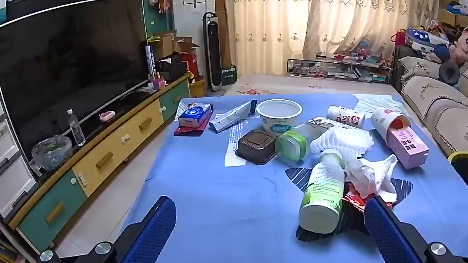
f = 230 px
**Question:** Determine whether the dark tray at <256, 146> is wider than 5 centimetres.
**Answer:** yes

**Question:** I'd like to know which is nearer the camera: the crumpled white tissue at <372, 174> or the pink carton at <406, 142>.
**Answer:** The crumpled white tissue, I think.

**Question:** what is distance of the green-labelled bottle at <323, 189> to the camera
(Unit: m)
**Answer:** 0.314 metres or so.

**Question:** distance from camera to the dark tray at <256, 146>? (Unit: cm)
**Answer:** That's 45.2 centimetres.

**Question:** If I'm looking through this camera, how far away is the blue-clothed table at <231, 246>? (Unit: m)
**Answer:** 0.299 metres, roughly.

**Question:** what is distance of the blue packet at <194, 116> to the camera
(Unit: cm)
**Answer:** Its depth is about 55.8 centimetres.

